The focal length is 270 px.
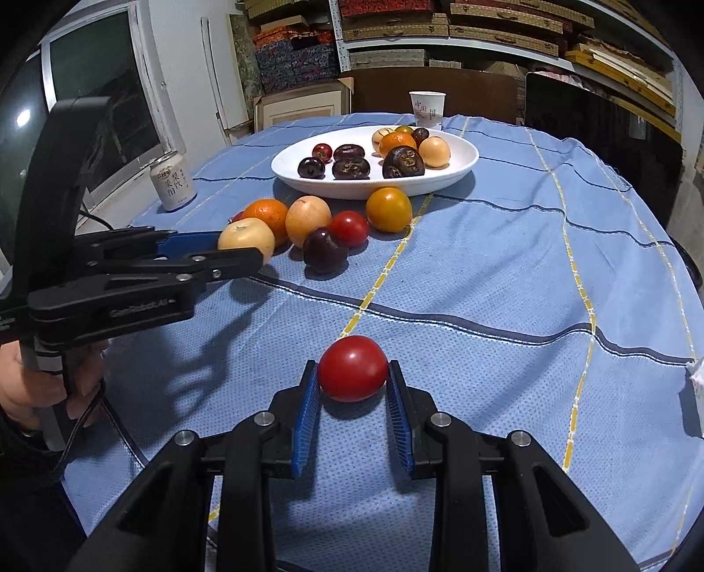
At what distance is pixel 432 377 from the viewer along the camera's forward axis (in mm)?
136

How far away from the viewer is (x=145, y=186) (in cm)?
97.3

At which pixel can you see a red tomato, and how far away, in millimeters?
[353,367], 110 millimeters

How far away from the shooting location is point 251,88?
4.061ft

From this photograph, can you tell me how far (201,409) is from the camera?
13.5 centimetres

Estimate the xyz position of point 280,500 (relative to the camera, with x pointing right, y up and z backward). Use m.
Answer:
(-0.034, -0.093, -0.098)

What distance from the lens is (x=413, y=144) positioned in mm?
283

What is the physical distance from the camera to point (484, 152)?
35.6cm

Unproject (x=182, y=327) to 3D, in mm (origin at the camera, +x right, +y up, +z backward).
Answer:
(-134, -21, -182)

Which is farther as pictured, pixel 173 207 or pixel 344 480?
pixel 173 207

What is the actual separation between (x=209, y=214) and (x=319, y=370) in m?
0.300

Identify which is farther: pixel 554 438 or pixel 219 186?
pixel 219 186

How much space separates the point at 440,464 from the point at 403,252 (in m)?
0.167

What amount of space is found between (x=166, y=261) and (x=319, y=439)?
0.382 ft

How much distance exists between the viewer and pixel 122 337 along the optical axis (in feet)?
0.594

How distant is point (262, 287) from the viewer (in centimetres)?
20.0

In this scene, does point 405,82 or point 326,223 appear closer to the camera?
point 326,223

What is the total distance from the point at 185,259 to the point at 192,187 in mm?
345
